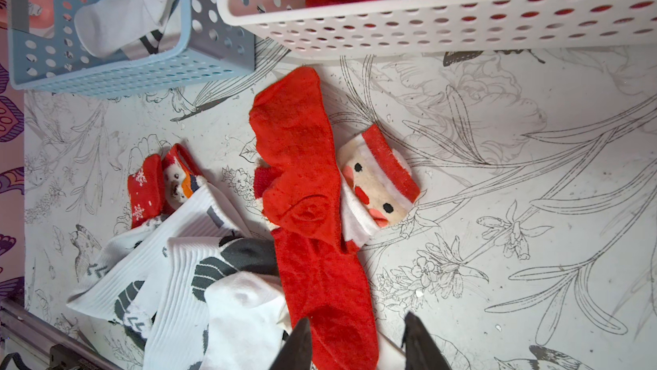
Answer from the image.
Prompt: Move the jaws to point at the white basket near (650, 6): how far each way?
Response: You point straight at the white basket near (650, 6) after moving 131 millimetres to the right and 99 millimetres up.

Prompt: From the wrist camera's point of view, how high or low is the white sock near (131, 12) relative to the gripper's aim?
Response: Aligning the fingers with the white sock near (131, 12), as seen in the wrist camera, takes a vertical move of 112 millimetres up.

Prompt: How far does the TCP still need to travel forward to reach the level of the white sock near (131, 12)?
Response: Ignoring sideways offset, the white sock near (131, 12) is ahead of the fingertips along the approach axis by 318 millimetres.

